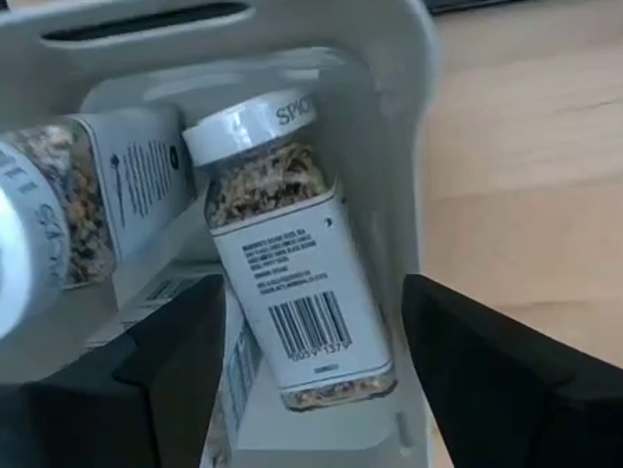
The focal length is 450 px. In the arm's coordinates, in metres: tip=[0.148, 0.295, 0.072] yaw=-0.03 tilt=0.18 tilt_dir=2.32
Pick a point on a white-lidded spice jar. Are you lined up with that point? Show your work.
White-lidded spice jar: at (277, 220)
Going straight down, the gripper lands at: (316, 265)
Gap right in the picture ≈ -0.011 m
Gap up in the picture ≈ 0.014 m
Picture right, in the arm's axes = (cos(yaw), sin(yaw)) = (cos(-0.03), sin(-0.03)) = (1.000, -0.030)
Picture up, in the arm's axes = (-sin(yaw), cos(yaw)) = (0.030, 1.000)
Move = gap right × picture right + gap up × picture up = -0.011 × (1.000, -0.030) + 0.014 × (0.030, 1.000) = (-0.011, 0.014) m
Target = tip + move = (0.148, 0.295) + (-0.011, 0.014) = (0.137, 0.309) m
Distance to move = √((-0.011)² + 0.014²) = 0.018 m
Lined up (within 0.02 m)? 0.018 < 0.02, so yes
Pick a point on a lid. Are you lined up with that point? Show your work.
Lid: at (259, 121)
Going straight down, the gripper lands at: (316, 265)
Gap right in the picture ≈ -0.017 m
Gap up in the picture ≈ 0.043 m
Picture right, in the arm's axes = (cos(yaw), sin(yaw)) = (cos(-0.03), sin(-0.03)) = (1.000, -0.030)
Picture up, in the arm's axes = (-sin(yaw), cos(yaw)) = (0.030, 1.000)
Move = gap right × picture right + gap up × picture up = -0.017 × (1.000, -0.030) + 0.043 × (0.030, 1.000) = (-0.016, 0.044) m
Target = tip + move = (0.148, 0.295) + (-0.016, 0.044) = (0.132, 0.339) m
Distance to move = √((-0.016)² + 0.044²) = 0.047 m
Lined up (within 0.02 m)? 0.047 ≥ 0.02, so no
